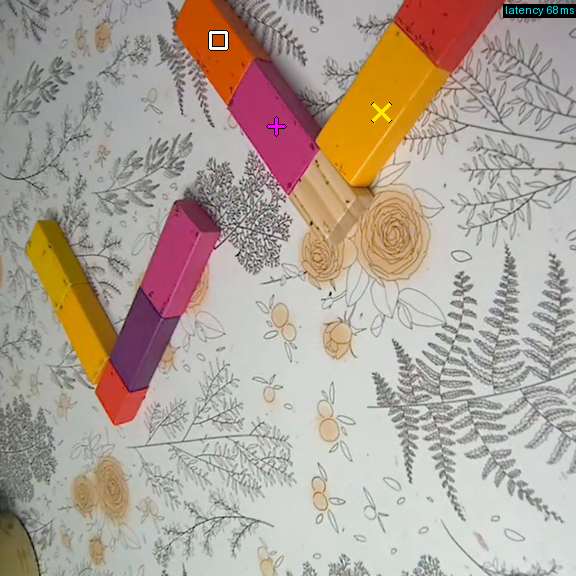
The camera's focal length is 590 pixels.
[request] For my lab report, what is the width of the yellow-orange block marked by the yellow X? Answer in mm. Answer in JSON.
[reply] {"estimate_mm": 32}
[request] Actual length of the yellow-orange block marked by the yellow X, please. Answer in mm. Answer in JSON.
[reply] {"estimate_mm": 59}
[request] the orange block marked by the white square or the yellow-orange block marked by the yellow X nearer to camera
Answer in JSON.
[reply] {"estimate": "yellow-orange block"}
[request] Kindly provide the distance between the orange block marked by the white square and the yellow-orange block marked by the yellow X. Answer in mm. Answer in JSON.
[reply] {"estimate_mm": 109}
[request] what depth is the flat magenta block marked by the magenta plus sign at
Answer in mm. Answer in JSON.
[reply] {"estimate_mm": 285}
